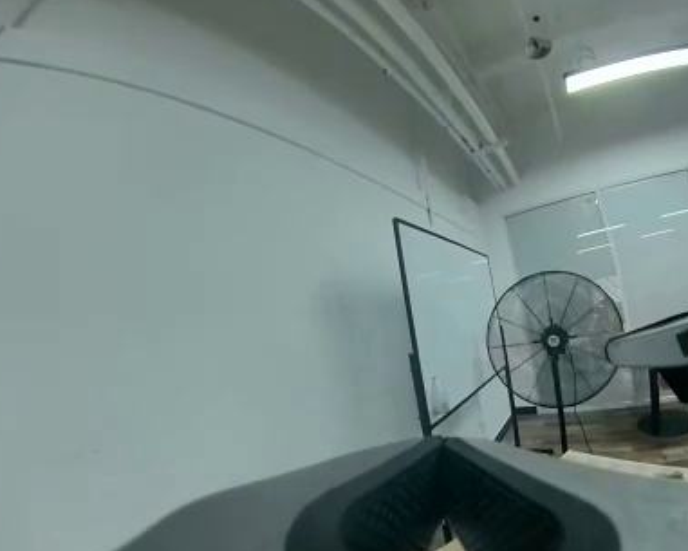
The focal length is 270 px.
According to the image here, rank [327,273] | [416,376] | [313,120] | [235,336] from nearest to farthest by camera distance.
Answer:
[235,336] → [416,376] → [327,273] → [313,120]

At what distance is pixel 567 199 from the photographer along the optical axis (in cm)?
219.6

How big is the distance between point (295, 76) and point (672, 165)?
3.460 meters

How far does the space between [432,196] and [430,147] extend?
2.044ft

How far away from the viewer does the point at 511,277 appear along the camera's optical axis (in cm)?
256.0

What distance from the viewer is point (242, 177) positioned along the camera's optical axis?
3.437ft

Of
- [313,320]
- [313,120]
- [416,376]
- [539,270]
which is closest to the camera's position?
[416,376]

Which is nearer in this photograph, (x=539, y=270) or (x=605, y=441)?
(x=605, y=441)

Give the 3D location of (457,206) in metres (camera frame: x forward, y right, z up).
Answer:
(2.502, 1.083, 0.705)

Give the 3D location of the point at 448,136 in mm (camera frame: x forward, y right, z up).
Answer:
(2870, 1120, 1664)

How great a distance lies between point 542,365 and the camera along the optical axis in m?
1.142

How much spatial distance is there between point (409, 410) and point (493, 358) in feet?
1.845

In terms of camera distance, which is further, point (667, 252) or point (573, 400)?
point (667, 252)

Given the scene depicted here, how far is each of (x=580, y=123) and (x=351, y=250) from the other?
3079mm

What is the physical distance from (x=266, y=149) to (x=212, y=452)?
110.5 cm

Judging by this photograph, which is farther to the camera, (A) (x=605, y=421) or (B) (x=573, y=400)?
(A) (x=605, y=421)

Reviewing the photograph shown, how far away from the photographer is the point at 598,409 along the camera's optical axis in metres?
1.745

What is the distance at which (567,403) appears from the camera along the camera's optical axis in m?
1.012

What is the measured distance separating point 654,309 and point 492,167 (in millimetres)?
2204

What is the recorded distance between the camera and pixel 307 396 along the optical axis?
99.2 centimetres

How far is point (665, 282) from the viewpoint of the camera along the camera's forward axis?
1412 millimetres

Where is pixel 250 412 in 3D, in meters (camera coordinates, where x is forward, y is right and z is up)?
(0.845, -0.321, -0.426)

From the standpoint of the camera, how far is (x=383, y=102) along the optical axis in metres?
1.992
